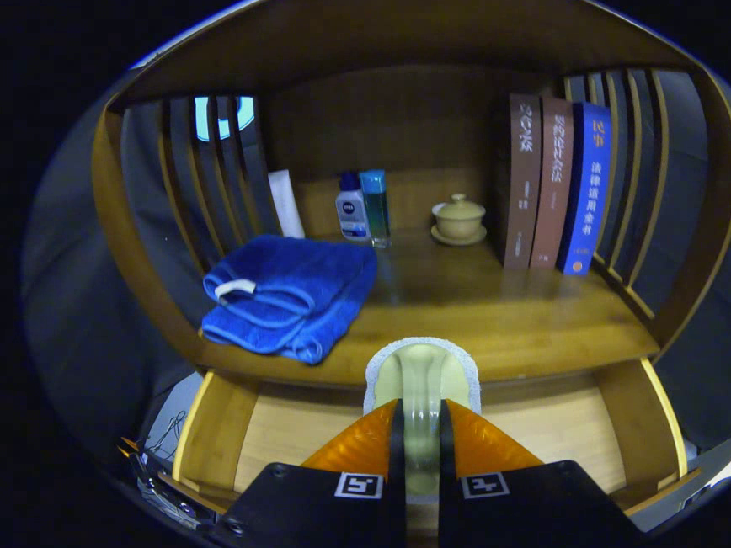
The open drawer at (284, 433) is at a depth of 29 cm.
